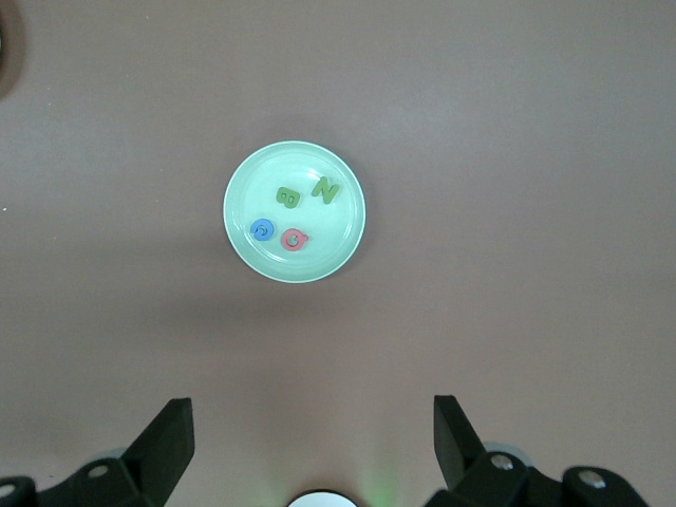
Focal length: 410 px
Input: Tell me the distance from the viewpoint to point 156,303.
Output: About 62.3cm
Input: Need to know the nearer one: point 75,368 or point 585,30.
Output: Point 585,30
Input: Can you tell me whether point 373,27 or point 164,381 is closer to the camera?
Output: Point 373,27
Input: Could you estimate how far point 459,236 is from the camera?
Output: About 59.6cm
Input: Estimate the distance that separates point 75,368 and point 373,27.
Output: About 68.1cm
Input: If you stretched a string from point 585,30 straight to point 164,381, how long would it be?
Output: About 79.6cm
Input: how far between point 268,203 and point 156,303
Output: About 23.5cm
